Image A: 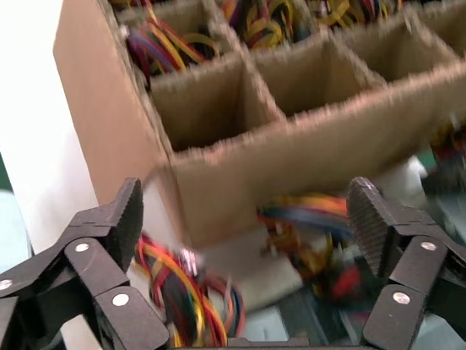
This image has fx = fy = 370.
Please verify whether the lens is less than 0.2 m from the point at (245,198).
No.

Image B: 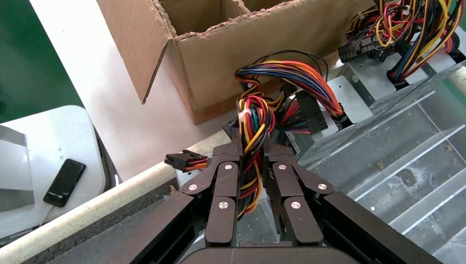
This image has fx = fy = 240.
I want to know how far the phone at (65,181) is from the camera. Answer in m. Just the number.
0.910

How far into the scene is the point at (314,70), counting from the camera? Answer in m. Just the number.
0.268

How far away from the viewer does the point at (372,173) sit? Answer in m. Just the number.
0.432

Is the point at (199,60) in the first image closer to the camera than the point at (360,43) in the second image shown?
No.

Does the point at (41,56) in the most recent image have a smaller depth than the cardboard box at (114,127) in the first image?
No.

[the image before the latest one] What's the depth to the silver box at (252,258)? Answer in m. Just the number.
0.369

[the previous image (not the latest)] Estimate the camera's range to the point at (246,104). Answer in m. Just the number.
0.361

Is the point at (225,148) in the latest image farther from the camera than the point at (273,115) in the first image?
No.

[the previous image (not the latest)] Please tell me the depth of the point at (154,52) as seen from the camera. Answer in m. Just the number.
0.322

